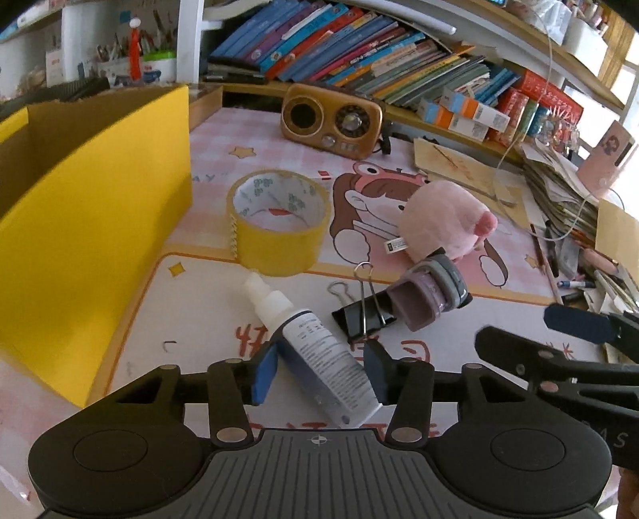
> Which of the two, point (x=348, y=261) or the point at (x=92, y=248), is further from the camera?
Point (x=348, y=261).
> Determine the distance from point (x=469, y=285) to the white-capped grey plastic bottle at (x=320, y=351). Roughly is fine.
19 centimetres.
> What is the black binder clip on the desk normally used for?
Holding sheets of paper together
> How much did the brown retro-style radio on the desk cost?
I can't tell what the radio cost from the photo.
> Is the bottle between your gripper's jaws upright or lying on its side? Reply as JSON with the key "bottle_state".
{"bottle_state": "lying on its side"}
> What distance is point (x=286, y=63) from the camera at? Roughly is fine.
48 centimetres.
> How far is the white-capped grey plastic bottle at (x=320, y=351) from where the picture was taken? Roughly is fine.
15 centimetres.
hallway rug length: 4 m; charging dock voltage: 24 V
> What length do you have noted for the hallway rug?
The hallway rug is noted as 4 m long.
